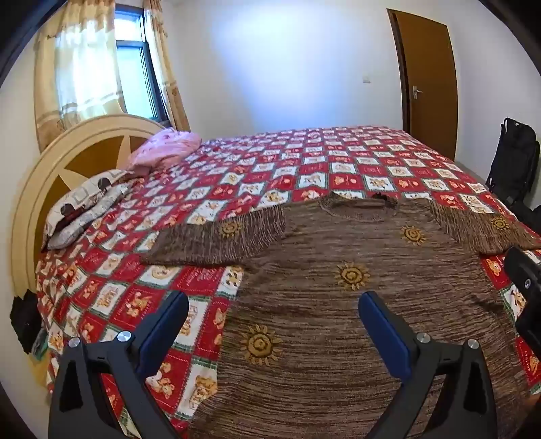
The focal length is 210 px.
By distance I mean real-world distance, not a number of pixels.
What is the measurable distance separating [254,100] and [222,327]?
7.673ft

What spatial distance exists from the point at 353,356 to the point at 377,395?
5.7cm

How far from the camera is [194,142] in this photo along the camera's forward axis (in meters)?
1.37

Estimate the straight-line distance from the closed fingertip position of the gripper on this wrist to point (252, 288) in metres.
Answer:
0.17

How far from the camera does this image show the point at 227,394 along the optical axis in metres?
0.18

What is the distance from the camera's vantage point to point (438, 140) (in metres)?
1.74

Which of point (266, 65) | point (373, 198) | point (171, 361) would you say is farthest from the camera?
point (266, 65)

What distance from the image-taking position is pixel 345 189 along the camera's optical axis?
0.50 meters

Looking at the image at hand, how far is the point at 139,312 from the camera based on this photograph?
0.27 metres

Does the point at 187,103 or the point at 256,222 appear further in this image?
the point at 187,103

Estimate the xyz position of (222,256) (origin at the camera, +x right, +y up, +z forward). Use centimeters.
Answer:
(-8.7, -4.0, 36.0)

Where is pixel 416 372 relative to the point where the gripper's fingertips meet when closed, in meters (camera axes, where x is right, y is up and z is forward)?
(0.047, -0.011, -0.086)

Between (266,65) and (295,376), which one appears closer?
(295,376)

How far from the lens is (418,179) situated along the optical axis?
1.620 ft

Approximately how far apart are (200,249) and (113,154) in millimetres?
1304

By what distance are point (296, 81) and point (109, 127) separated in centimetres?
183.7

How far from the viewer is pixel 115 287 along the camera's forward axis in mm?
318

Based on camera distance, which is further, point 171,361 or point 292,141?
point 292,141

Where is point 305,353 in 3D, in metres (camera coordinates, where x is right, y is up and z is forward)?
(0.037, -0.136, 0.206)

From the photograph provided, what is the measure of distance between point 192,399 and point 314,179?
55.4 cm

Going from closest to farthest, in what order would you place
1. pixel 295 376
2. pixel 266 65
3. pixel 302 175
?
pixel 295 376, pixel 302 175, pixel 266 65

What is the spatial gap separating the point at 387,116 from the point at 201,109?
7.067 feet

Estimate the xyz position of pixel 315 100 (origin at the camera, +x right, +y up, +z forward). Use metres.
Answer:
(0.460, 1.430, 1.890)

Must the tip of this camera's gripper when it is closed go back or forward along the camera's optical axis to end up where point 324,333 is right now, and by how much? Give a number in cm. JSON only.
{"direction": "forward", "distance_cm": 9.0}

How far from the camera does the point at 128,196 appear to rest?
814mm

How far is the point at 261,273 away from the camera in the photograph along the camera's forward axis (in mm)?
306

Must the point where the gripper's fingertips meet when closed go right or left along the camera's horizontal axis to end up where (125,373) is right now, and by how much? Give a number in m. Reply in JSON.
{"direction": "left", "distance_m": 0.046}
